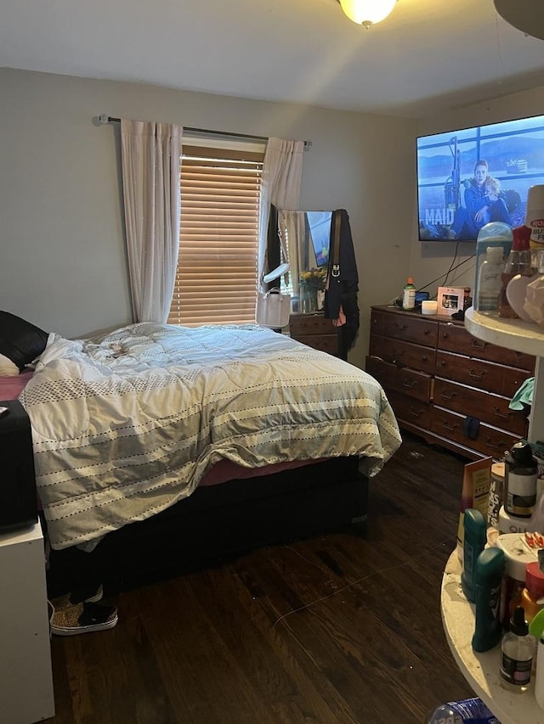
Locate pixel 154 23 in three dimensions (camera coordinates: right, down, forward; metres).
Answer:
(-0.53, -1.53, 2.47)

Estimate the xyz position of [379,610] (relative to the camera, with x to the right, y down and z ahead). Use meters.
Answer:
(0.43, 0.99, 2.17)

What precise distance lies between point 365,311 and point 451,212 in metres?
1.05

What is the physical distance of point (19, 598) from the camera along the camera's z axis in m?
1.59

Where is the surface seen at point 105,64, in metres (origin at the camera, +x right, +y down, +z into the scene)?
(-0.93, -1.67, 3.06)

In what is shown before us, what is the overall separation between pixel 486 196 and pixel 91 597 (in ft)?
10.6

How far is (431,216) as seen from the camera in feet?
13.2

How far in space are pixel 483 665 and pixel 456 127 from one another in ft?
13.3

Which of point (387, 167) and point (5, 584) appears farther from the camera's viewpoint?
point (387, 167)

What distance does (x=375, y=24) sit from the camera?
238 cm

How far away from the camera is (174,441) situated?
218cm

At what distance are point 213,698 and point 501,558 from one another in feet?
4.35

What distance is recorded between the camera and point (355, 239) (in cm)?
437

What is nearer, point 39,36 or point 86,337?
point 39,36

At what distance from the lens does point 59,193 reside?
3.38m

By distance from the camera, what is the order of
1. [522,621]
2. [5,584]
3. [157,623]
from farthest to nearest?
[157,623] → [5,584] → [522,621]

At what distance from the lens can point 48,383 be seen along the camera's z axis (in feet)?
6.93

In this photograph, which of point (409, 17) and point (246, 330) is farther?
point (246, 330)

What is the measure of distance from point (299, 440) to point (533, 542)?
1.59 metres

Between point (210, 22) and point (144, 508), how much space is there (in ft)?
7.02

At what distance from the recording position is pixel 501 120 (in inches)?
145

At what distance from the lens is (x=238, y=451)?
7.47 feet

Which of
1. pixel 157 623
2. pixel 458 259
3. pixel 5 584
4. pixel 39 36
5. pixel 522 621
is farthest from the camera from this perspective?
pixel 458 259
